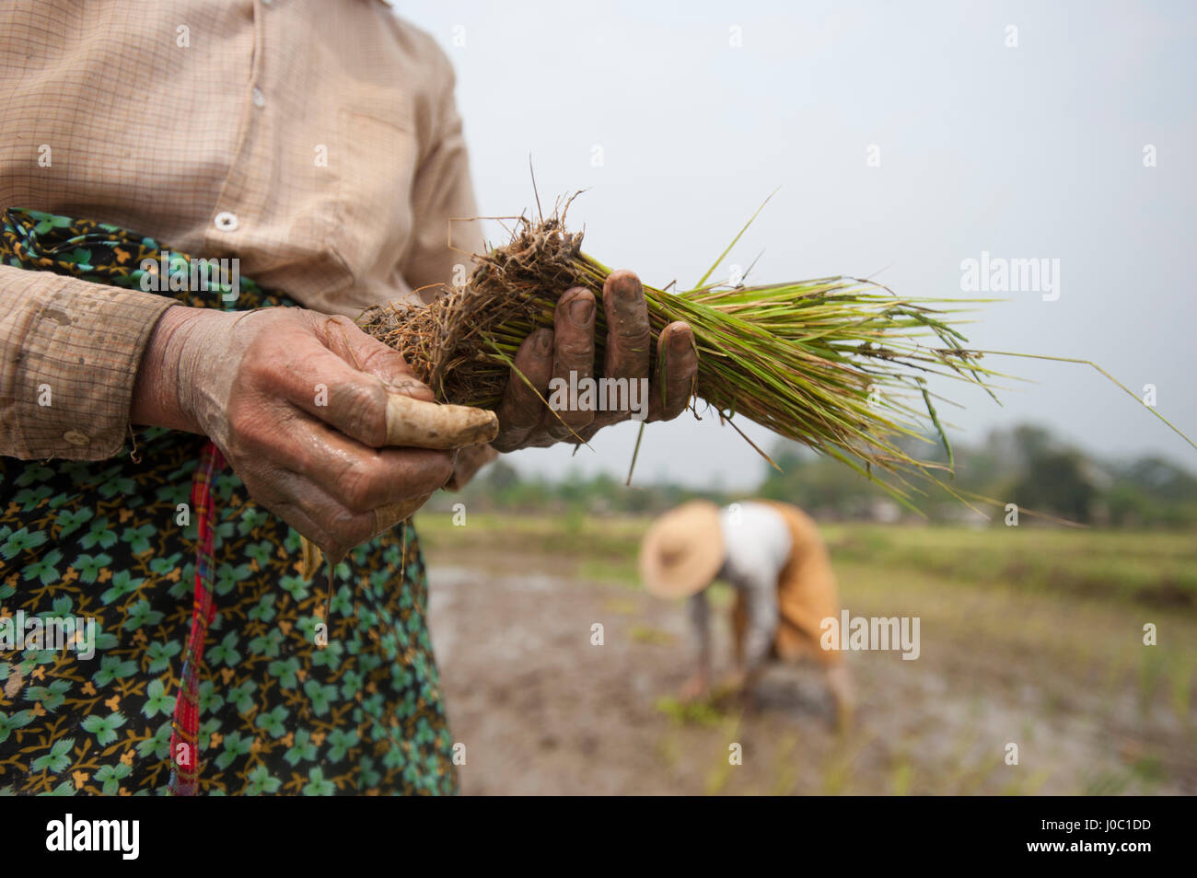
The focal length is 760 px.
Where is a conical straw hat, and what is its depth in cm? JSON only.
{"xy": [682, 550], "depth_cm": 234.7}
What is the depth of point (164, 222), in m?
0.633
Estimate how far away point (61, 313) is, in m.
0.550
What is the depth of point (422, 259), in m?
0.885
